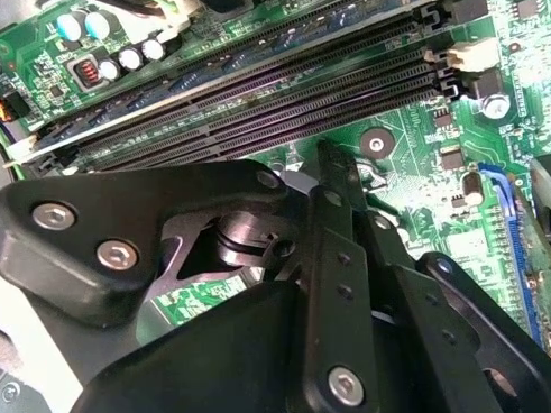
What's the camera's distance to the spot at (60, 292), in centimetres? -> 7.2
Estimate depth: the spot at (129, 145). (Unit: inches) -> 6.7
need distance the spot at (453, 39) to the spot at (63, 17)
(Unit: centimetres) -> 11.8
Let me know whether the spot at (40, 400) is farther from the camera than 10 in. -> No
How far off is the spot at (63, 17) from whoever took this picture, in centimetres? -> 13.7
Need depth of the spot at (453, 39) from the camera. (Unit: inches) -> 4.9
